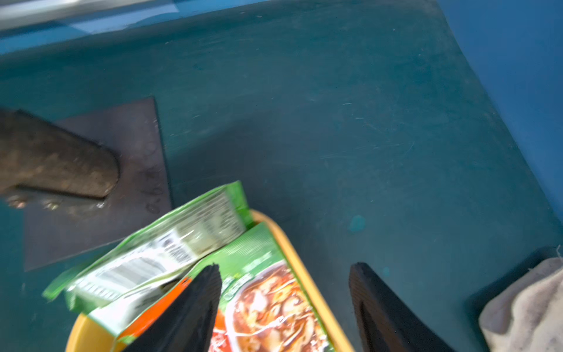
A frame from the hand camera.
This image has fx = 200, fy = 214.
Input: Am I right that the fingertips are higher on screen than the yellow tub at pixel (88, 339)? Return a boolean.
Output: True
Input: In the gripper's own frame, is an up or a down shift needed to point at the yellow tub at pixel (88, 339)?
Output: Down
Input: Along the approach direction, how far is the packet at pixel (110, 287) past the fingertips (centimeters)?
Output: About 1.8 cm
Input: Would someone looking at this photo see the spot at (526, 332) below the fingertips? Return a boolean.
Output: True
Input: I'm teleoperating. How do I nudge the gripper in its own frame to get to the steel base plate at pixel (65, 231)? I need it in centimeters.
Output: Left 22.4 cm; down 6.0 cm; forward 8.9 cm
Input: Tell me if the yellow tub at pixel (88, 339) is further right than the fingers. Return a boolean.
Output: False
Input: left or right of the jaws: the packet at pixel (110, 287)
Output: Left
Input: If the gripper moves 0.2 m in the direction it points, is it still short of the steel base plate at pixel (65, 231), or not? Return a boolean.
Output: False
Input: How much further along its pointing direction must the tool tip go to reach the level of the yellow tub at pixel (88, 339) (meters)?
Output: About 0.007 m
